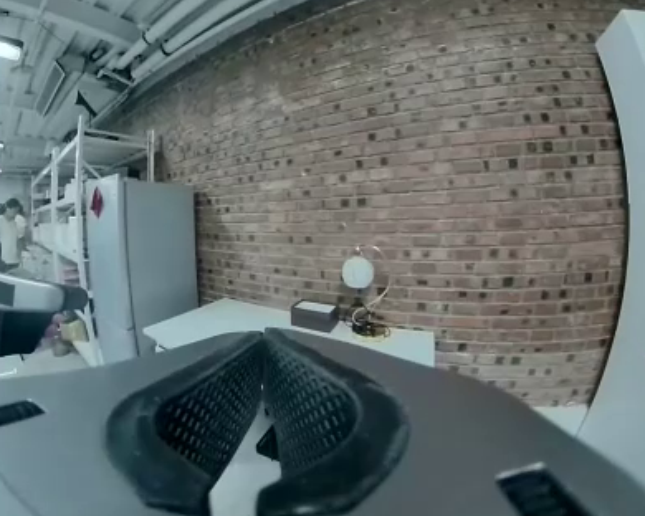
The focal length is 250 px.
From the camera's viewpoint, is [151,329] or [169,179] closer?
[151,329]

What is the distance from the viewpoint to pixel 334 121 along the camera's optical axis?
3.634 ft

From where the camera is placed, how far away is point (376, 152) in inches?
42.29

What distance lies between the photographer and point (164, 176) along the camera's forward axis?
163.5 cm

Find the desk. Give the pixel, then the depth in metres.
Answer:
[237,321], 1.228 metres

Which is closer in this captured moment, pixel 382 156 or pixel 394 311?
pixel 382 156

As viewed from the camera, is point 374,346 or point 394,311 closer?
point 374,346

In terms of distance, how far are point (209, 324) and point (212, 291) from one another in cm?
48.1

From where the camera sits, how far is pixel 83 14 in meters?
0.675

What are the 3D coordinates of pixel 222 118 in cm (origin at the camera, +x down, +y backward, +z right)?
(-88.7, -134.1, -62.2)

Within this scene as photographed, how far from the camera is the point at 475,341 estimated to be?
1068 mm

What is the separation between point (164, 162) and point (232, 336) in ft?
6.790

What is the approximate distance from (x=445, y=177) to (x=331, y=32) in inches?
37.31

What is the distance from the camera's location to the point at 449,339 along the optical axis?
110.8cm

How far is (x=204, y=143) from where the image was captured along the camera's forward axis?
142.8 cm

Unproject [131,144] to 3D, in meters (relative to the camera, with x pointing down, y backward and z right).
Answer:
(-0.829, -1.424, -1.451)

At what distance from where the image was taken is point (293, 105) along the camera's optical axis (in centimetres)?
115.9

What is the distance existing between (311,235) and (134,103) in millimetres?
2274
